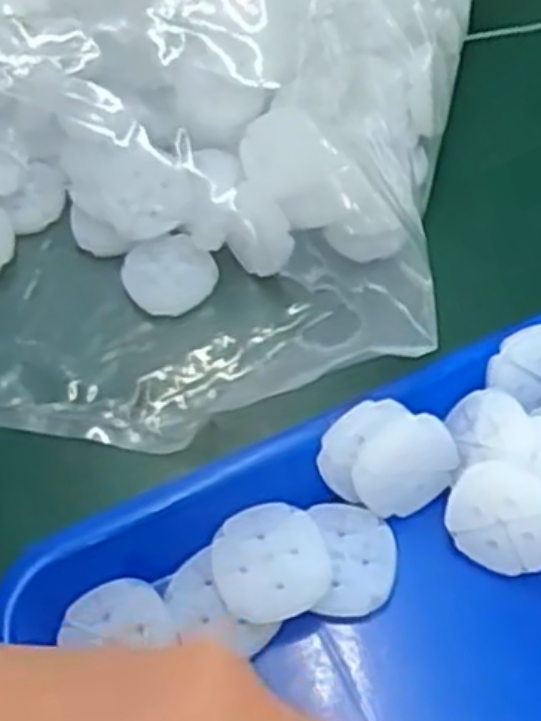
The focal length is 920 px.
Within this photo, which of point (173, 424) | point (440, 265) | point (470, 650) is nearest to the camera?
point (470, 650)

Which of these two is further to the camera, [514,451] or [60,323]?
[60,323]

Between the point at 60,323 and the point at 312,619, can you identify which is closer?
the point at 312,619

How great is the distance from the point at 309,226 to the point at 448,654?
0.165 meters

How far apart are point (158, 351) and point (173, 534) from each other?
8.6 cm

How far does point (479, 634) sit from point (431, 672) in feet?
0.062

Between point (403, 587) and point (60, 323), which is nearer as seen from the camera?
point (403, 587)

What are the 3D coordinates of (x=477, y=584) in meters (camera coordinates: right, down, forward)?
(0.066, 0.071, 0.297)

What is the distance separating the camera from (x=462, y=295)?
0.375m

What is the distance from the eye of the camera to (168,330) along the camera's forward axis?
1.189 ft

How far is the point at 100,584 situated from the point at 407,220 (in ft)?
0.588

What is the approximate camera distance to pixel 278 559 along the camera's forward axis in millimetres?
292

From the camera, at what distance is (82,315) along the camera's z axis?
0.369m

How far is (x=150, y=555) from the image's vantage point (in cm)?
29.5

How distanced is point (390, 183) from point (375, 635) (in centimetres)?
16.9

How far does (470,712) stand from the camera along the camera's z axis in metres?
0.279

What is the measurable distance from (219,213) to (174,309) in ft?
0.138

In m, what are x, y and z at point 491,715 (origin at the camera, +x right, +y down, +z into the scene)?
(0.065, 0.105, 0.278)

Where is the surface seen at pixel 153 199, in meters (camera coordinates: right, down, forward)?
(-0.047, -0.065, 0.370)

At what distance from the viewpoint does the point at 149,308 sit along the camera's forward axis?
1.208 feet

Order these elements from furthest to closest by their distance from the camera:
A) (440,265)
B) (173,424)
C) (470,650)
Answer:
(440,265) > (173,424) > (470,650)

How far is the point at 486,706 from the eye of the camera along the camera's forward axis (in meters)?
0.279

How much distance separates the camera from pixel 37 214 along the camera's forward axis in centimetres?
39.2
